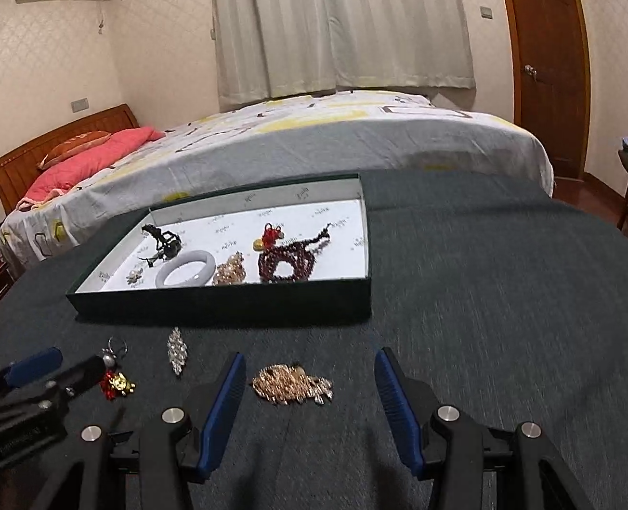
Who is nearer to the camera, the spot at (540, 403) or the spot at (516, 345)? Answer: the spot at (540, 403)
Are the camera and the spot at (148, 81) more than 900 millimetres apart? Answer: yes
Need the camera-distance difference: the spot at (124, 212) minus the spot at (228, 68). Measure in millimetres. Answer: -974 millimetres
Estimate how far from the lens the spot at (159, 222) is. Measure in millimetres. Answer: 427 millimetres
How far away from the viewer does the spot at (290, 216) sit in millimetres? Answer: 365 millimetres
